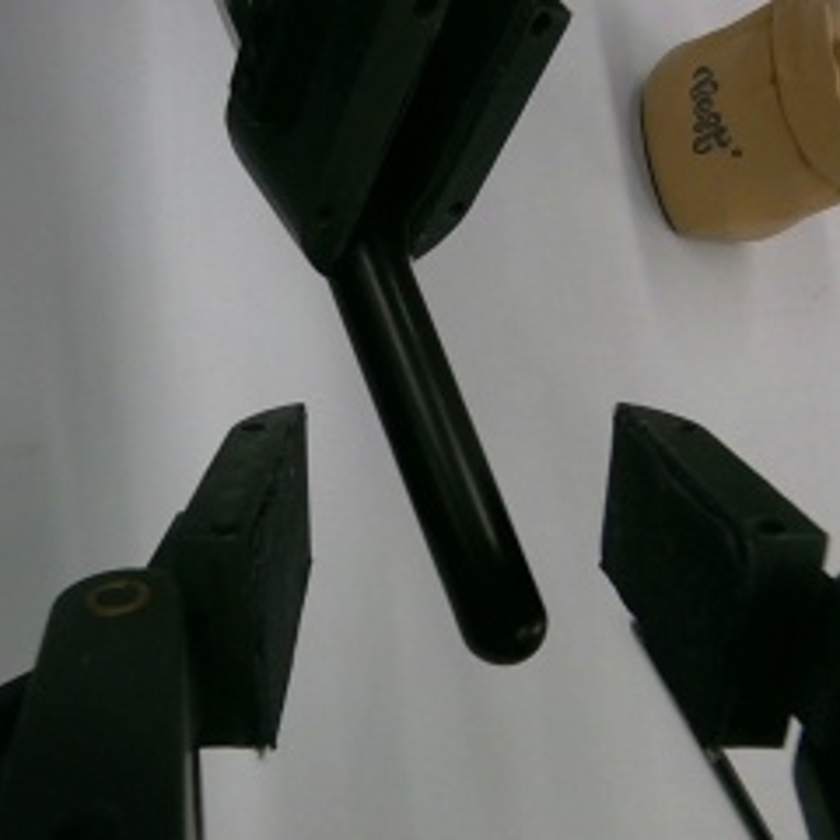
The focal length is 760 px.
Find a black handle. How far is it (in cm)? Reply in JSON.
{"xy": [383, 306], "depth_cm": 10.7}
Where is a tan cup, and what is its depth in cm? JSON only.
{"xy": [789, 117], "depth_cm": 25.4}
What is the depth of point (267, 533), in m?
0.08
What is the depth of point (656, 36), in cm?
32.8
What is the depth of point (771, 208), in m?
0.28
